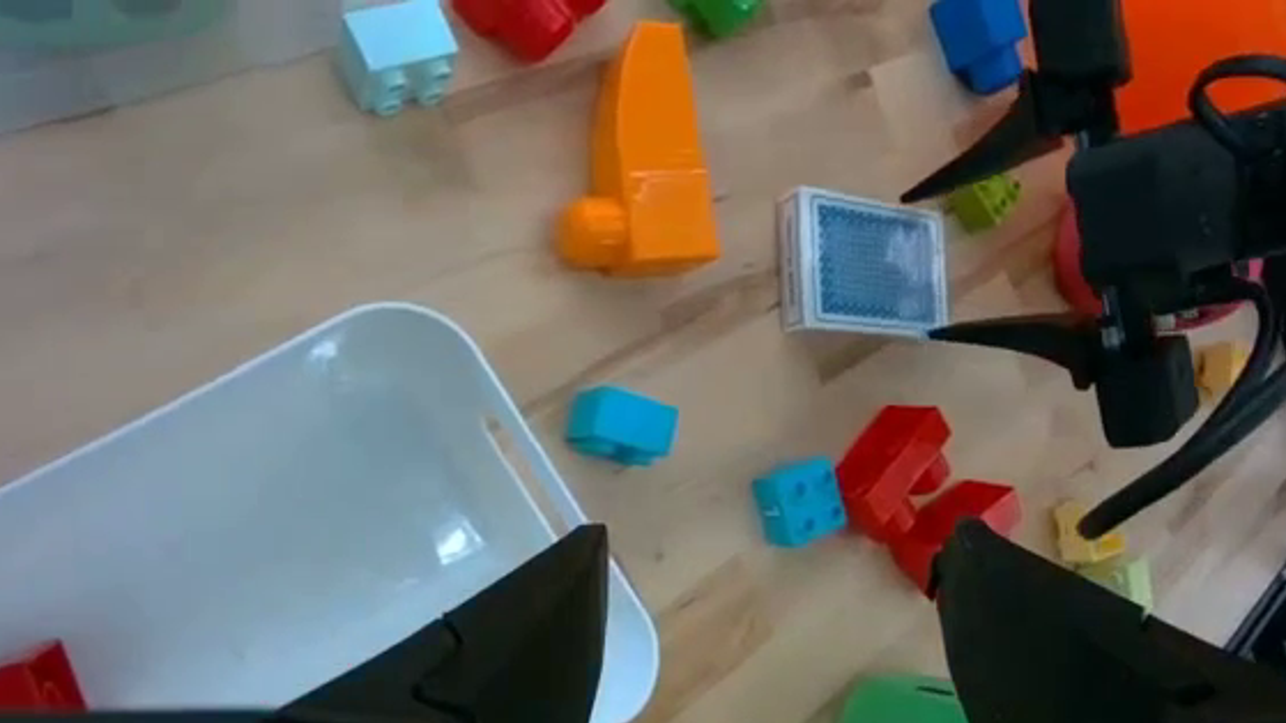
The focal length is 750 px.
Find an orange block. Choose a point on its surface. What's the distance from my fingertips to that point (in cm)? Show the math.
Where the fingertips would meet: pixel (772, 552), depth ≈ 11.0 cm
Orange block: pixel (638, 150), depth ≈ 28.5 cm
Ahead = object depth − fingertip depth = 28.5 − 11.0 = 17.5 cm
Right of the fingertips ≈ -3.5 cm
Down from the fingertips ≈ -12.3 cm
Total distance = √(ahead² + right² + down²) = √(17.5² + (-3.5)² + (-12.3)²) = 21.7 cm
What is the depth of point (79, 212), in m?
0.226
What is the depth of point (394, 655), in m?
0.067
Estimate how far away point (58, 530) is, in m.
0.217
